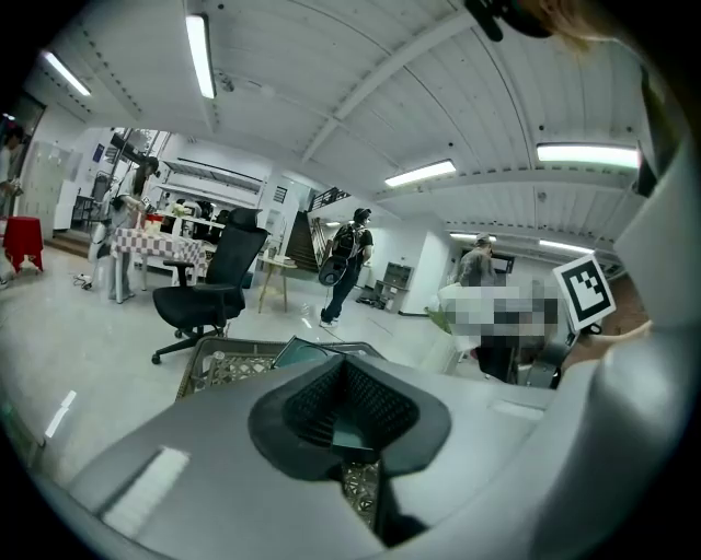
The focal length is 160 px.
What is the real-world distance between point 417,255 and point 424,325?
181.0 centimetres

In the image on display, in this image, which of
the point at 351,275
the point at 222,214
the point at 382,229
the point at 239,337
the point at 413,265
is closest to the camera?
the point at 239,337

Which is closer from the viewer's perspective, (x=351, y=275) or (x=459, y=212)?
(x=351, y=275)

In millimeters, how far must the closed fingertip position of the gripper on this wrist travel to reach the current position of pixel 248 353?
459

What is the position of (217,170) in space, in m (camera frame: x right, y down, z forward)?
(-2.070, -1.728, 1.955)

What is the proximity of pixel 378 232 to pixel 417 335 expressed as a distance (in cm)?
349.2

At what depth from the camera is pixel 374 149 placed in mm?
2300

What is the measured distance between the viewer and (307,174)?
3.140m

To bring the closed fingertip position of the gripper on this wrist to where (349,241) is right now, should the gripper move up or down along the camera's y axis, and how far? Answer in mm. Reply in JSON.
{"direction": "up", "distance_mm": 541}

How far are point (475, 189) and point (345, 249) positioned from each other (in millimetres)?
2635

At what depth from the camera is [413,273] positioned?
4.100 meters

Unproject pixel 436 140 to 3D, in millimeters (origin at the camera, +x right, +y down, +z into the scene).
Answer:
(1199, -1852, 1680)

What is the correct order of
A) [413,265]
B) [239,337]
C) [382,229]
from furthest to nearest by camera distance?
[382,229]
[413,265]
[239,337]

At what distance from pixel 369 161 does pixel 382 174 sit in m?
0.452

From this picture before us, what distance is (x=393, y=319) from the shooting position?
3.671m

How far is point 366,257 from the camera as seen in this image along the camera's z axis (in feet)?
7.289

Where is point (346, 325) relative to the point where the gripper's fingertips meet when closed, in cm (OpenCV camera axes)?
(-1.6, 71.9, 250.6)

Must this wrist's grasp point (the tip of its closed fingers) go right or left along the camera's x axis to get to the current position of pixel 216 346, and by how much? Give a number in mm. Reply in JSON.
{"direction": "left", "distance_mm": 379}

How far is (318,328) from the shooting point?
7.179 feet

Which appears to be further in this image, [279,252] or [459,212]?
[279,252]

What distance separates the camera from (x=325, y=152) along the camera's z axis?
8.861 ft

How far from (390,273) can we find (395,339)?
7.894 ft

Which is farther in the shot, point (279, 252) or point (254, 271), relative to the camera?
point (279, 252)

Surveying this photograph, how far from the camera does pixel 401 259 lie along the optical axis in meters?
4.467

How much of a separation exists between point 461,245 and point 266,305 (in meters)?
5.878

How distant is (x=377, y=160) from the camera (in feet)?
8.476

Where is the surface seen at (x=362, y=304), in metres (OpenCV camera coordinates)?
(0.390, 0.706, 4.297)
